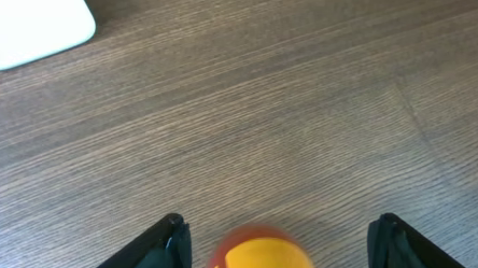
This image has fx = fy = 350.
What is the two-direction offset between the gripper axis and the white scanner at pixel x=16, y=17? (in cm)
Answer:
left: 18.0 centimetres, up: 2.5 centimetres
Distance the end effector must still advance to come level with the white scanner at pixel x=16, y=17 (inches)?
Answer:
6.5 inches
